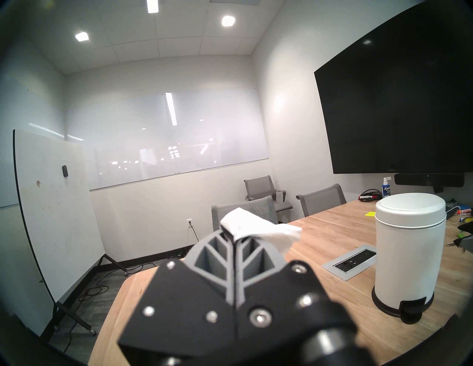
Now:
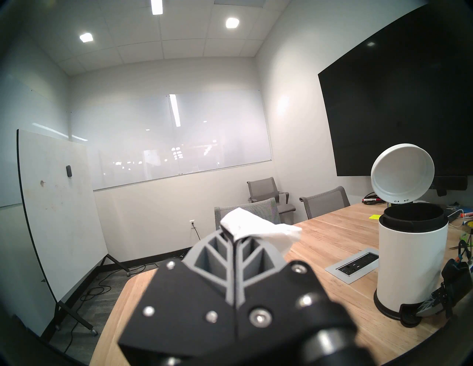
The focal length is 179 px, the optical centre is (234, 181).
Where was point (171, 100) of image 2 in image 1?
[167, 98]
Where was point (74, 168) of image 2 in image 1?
[70, 168]
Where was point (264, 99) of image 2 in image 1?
[260, 97]
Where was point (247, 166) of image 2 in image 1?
[244, 164]
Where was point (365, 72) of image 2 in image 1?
[361, 70]
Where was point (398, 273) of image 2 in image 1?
[394, 269]
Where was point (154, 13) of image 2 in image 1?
[149, 11]
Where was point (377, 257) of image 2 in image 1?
[374, 253]
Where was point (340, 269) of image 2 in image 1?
[337, 265]
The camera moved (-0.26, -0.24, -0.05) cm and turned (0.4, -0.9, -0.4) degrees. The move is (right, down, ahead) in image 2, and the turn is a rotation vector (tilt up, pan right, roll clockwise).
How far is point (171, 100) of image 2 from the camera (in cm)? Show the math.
In image 1: (167, 98)
Lens distortion: small
With the camera's turn undone = (167, 98) rotated by (-0.4, 0.9, 0.4) degrees = (171, 100)
Disparity in x = 171 - 171 = 0 px, too small to triangulate
Depth ~ 261.1 cm
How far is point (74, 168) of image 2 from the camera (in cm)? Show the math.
In image 1: (70, 168)
Lens distortion: too large to triangulate
Depth ~ 182.2 cm
